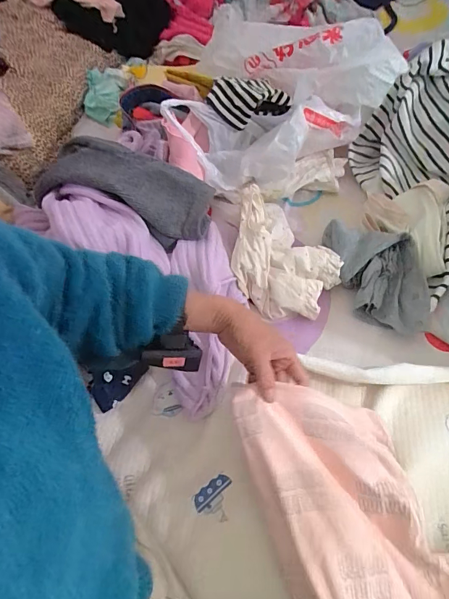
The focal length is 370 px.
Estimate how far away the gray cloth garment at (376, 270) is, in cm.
58.6
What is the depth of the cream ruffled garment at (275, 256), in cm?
61.5
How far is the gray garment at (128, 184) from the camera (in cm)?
58.0
